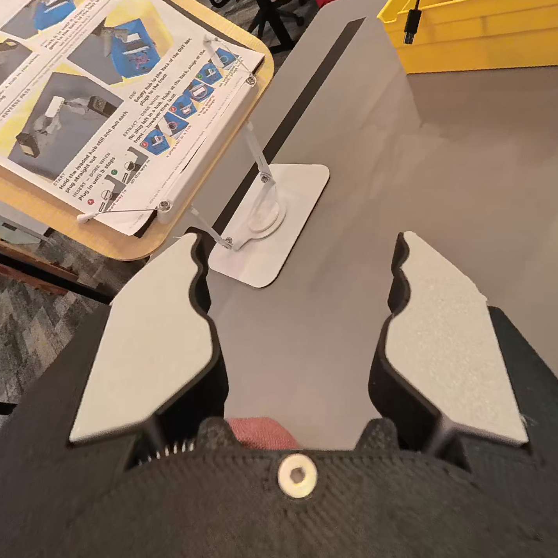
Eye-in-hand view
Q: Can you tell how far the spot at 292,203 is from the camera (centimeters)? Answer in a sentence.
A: From where the picture was taken, the spot at 292,203 is about 50.0 cm away.
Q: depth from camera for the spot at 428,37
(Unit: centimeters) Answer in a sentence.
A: The camera sees the spot at 428,37 at a depth of 39.7 cm.
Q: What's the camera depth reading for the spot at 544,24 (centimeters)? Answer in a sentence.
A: The spot at 544,24 lies at roughly 30.7 cm from the camera.
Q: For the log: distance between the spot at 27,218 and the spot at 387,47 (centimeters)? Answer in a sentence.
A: The segment joining the spot at 27,218 and the spot at 387,47 has a length of 390.1 cm.
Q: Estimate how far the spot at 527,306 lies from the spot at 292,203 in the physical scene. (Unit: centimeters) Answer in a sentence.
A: The direct distance between the spot at 292,203 and the spot at 527,306 works out to 34.0 cm.
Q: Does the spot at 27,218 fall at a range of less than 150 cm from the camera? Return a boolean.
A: false
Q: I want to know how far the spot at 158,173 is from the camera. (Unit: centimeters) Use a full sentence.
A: The distance between the camera and the spot at 158,173 comes out to 36.0 cm.
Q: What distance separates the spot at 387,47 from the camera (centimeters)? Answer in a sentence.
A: In camera coordinates, the spot at 387,47 has a depth of 54.1 cm.
